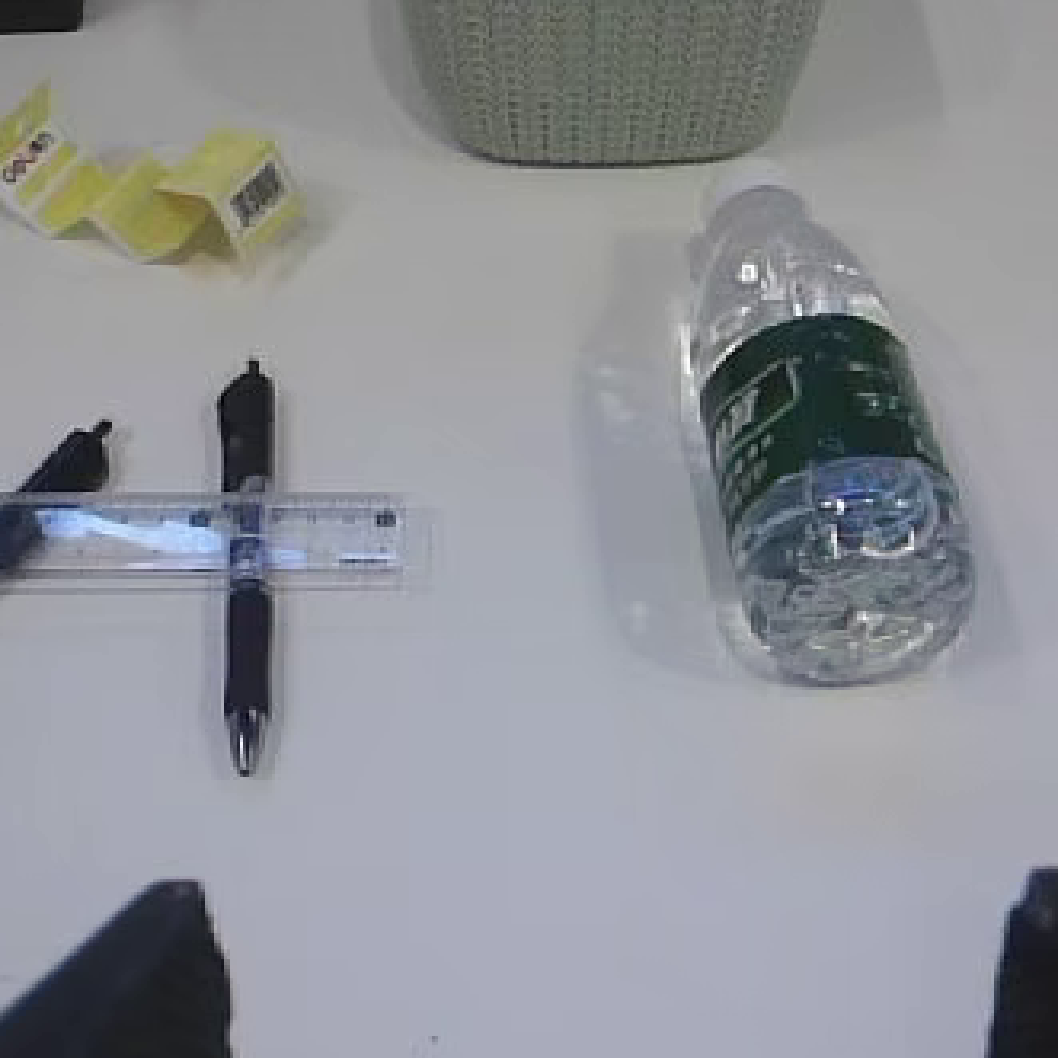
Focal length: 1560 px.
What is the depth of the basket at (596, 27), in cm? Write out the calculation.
Actual span ≈ 13.4 cm
Edge pixels: (407, 25), (813, 25)
Span in pixels = 813 - 407 = 406 px
Depth = focal length × actual span / span in pixels = 1560 × 13.4 / 406 = 51.5 cm
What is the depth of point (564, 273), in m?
0.52
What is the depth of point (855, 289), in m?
0.44
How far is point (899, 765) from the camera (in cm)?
40.4
